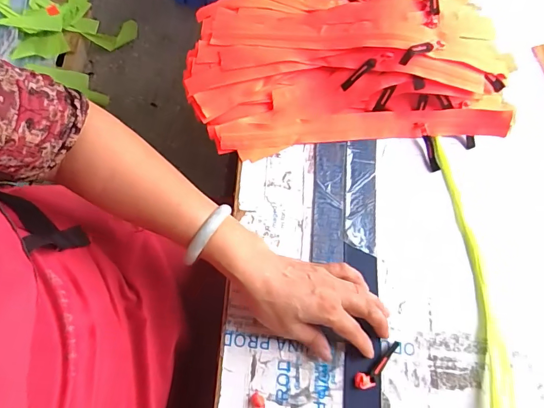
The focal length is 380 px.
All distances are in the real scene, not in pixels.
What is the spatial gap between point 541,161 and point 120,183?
1.642 feet

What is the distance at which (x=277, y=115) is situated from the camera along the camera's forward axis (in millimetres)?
458

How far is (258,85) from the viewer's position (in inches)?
17.99

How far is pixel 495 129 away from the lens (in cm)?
47.8

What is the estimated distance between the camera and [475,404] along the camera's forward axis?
0.426 metres

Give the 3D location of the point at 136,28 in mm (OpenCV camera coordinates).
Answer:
(-480, -620, 1294)

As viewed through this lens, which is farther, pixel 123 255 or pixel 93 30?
pixel 93 30

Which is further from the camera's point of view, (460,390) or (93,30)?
(93,30)

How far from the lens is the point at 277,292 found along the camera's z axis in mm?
369

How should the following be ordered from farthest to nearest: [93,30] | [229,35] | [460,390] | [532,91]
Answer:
[93,30] → [532,91] → [229,35] → [460,390]

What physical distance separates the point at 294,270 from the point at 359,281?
0.079 meters

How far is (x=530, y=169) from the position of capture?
1.627 feet

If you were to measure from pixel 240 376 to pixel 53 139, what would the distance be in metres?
0.288

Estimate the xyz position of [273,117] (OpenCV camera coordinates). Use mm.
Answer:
(1, -105, 460)

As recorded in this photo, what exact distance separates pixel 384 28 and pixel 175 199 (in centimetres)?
29.9

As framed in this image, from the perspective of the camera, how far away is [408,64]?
0.423 meters

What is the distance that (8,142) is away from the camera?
0.892 ft

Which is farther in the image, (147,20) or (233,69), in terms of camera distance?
(147,20)

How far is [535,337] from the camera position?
451mm

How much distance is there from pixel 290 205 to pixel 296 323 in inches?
5.34

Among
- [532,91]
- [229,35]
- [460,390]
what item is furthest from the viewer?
[532,91]

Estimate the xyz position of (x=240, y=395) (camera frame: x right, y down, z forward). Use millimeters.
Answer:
(-32, 190, 398)

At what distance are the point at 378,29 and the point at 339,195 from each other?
193 mm
